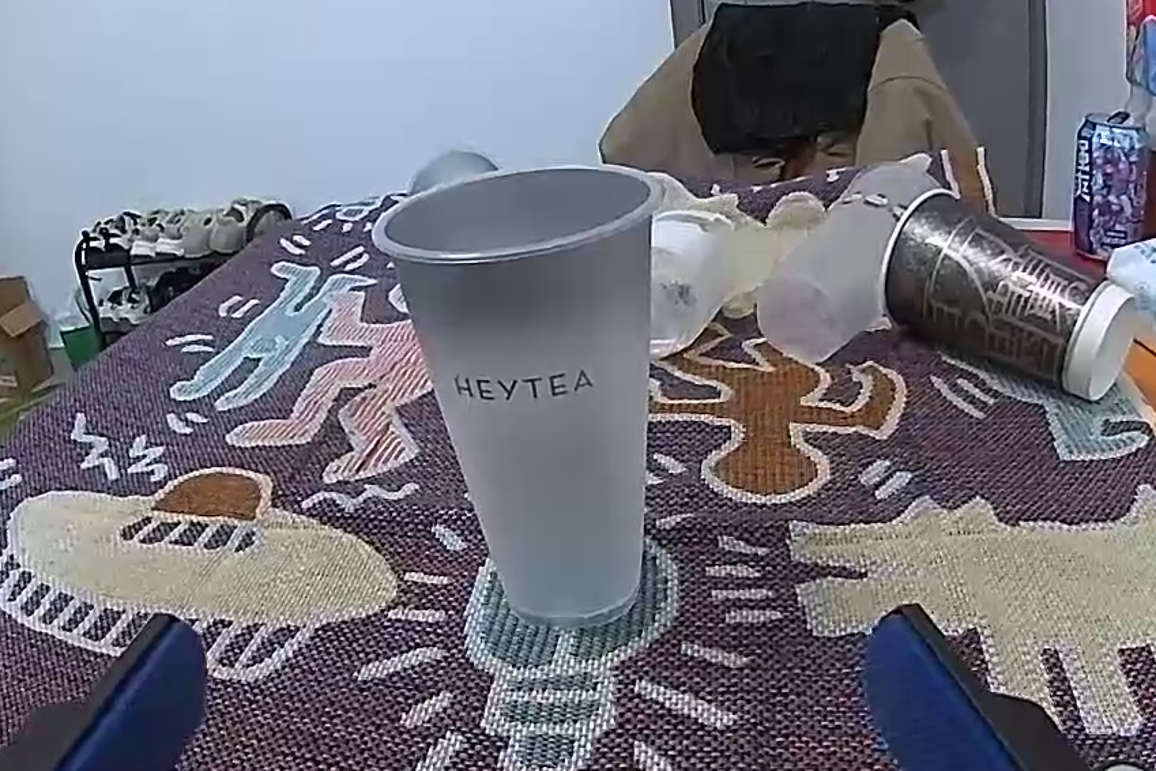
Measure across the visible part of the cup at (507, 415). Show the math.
Real size ≈ 14.5 cm
Edges: (501, 584), (516, 171)
Size in pixels = √((516 − 501)² + (584 − 171)²) = 413 px
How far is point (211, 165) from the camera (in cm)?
212.8
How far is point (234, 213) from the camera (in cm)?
199.2
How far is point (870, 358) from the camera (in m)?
0.45
